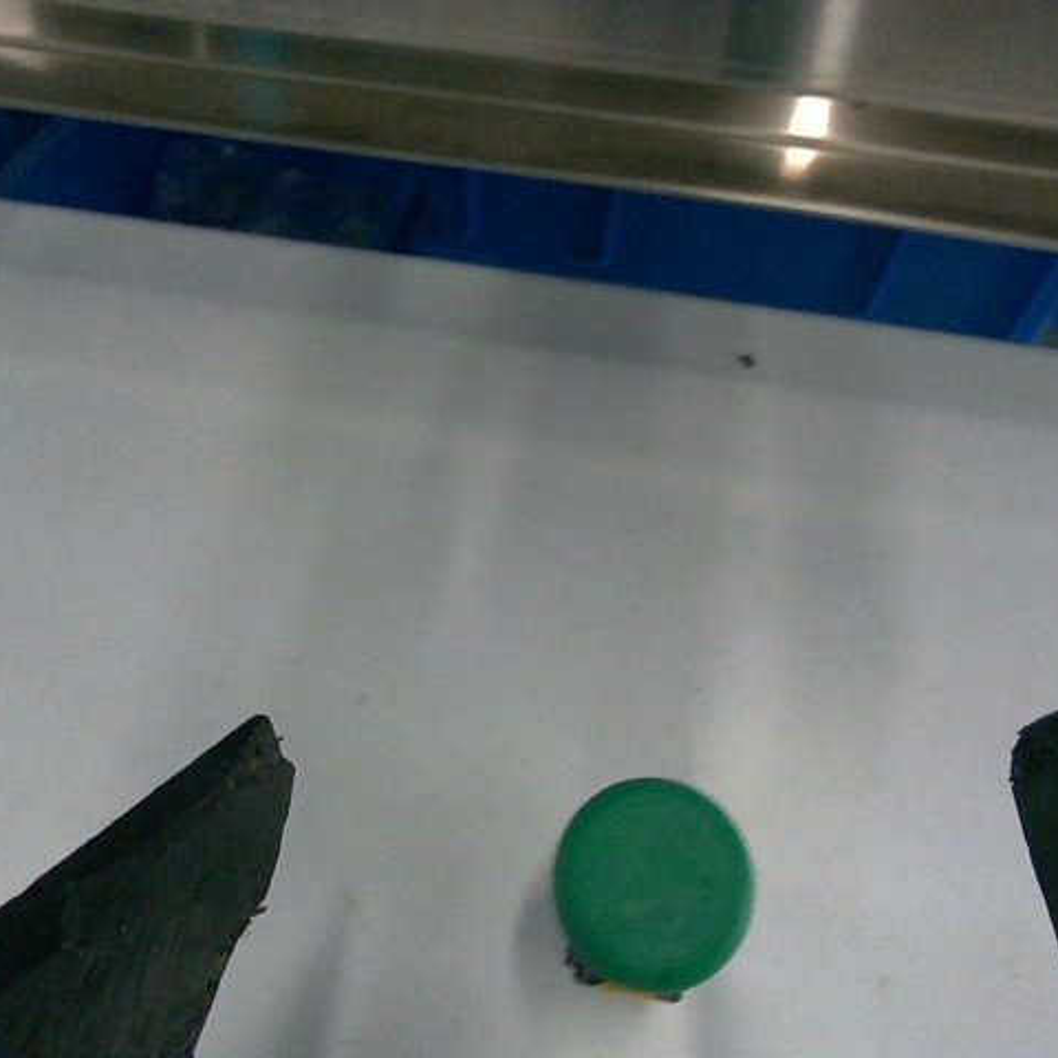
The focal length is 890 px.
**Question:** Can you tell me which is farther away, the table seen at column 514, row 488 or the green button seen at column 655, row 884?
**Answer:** The table

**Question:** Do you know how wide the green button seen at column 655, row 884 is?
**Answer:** Approx. 35 mm

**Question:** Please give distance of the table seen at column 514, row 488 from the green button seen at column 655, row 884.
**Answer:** Approx. 152 mm

